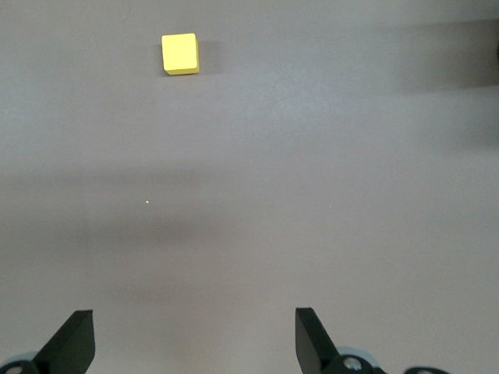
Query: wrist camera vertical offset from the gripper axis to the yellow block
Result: 21.7cm up
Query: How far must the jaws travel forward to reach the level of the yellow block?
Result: 36.5cm
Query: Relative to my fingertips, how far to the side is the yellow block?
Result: 3.9cm left
